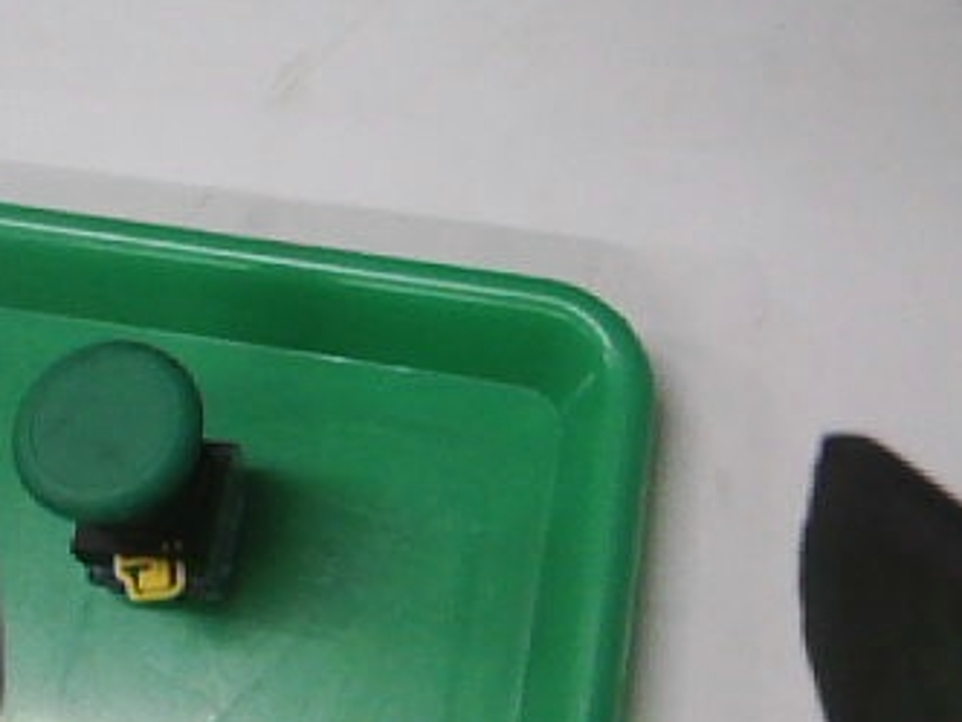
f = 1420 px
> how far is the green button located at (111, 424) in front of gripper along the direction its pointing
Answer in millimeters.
151
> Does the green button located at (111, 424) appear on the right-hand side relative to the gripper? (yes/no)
no
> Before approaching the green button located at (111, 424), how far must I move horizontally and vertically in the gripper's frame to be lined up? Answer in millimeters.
left by 58; down by 76
